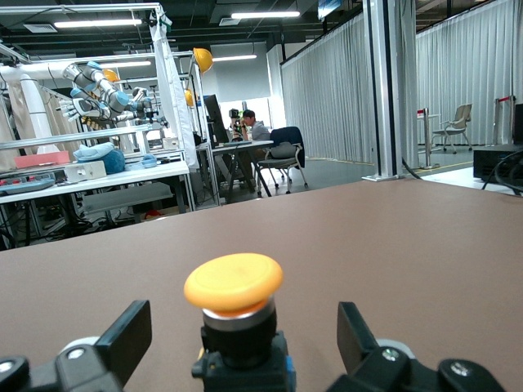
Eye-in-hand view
Am I, at my fingertips, closer than 5 cm to the small orange-capped push-button seen at (235, 307)? Yes or no?
no

